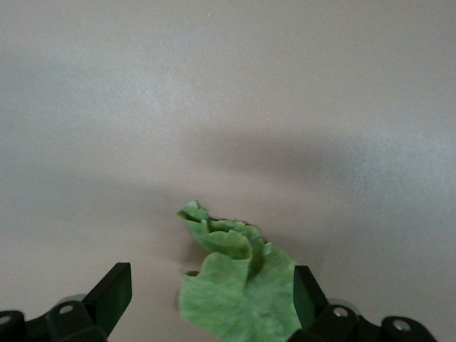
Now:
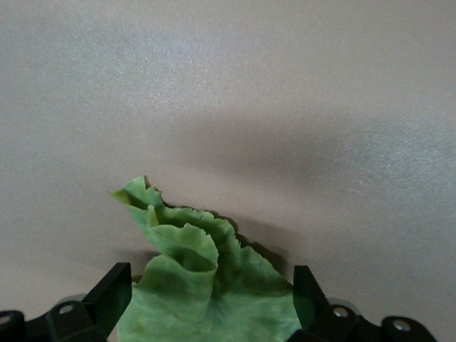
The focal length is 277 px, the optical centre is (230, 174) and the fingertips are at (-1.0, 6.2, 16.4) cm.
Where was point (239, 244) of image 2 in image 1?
[263, 241]
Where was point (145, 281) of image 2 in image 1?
[203, 272]
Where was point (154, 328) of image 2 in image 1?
[206, 306]
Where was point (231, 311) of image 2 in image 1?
[260, 288]
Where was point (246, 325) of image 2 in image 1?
[271, 298]
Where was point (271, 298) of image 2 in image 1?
[287, 276]
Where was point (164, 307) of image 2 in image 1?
[212, 291]
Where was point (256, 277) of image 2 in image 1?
[277, 263]
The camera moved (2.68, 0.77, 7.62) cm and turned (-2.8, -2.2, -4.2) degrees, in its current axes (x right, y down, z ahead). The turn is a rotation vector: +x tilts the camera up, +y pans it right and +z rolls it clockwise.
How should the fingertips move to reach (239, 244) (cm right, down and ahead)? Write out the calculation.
Same point in image 1: (263, 241)
Lens distortion: small
Corrected for the turn = (263, 241) rotated by (2.8, 2.2, 4.2) degrees = (269, 230)
Shift in x = 269 − 239 = 30 px
Pixels from centre = 269 − 230 = 39 px
Depth = (focal length × move right − pixels from centre × move ahead) ÷ shift = (277 × 2.68 − 39 × 7.62) ÷ 30 = (742.36 − 297.18) ÷ 30 = 445.18 ÷ 30 = 14.8 cm
Right of the camera = (x − centre x) × depth ÷ focal length = (239 − 230) × 14.8 ÷ 277 = 0.5 cm
Down from the camera = (y − centre y) × depth ÷ focal length = (244 − 174) × 14.8 ÷ 277 = 3.7 cm
Offset = (right, down, depth) − fingertips = (0.5, 3.7, 14.8) − (-1.0, 6.2, 16.4) = (1.5, -2.5, -1.6) cm
Would the fingertips close on that exact spot? no
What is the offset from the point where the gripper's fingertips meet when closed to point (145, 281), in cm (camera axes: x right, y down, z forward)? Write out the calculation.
Same point in image 1: (203, 272)
Lens distortion: small
Corrected for the turn = (203, 272) rotated by (2.8, 2.2, 4.2) degrees = (208, 255)
Shift in x = 208 − 145 = 63 px
Pixels from centre = 208 − 230 = -22 px
Depth = (focal length × move right − pixels from centre × move ahead) ÷ shift = (277 × 2.68 − (-22) × 7.62) ÷ 63 = (742.36 − (-167.64)) ÷ 63 = 910 ÷ 63 = 14.4 cm
Right of the camera = (x − centre x) × depth ÷ focal length = (145 − 230) × 14.4 ÷ 277 = -4.4 cm
Down from the camera = (y − centre y) × depth ÷ focal length = (281 − 174) × 14.4 ÷ 277 = 5.6 cm
Offset = (right, down, depth) − fingertips = (-4.4, 5.6, 14.4) − (-1.0, 6.2, 16.4) = (-3.4, -0.6, -2.0) cm
Would the fingertips close on that exact spot? maybe
